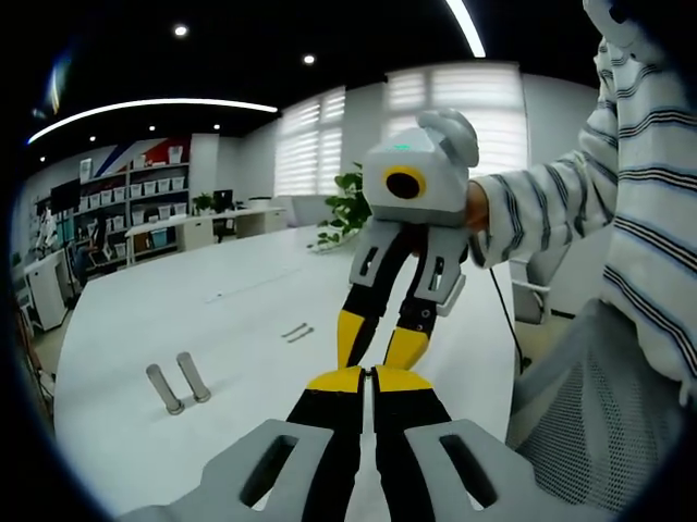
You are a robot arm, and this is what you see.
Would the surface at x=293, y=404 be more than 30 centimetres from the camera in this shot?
no
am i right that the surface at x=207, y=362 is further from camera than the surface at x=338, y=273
no
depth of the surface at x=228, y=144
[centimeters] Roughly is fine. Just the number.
417
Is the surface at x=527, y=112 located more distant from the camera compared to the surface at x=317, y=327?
yes
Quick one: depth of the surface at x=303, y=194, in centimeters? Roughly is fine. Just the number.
356
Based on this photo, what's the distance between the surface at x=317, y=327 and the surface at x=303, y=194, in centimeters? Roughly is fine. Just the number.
355
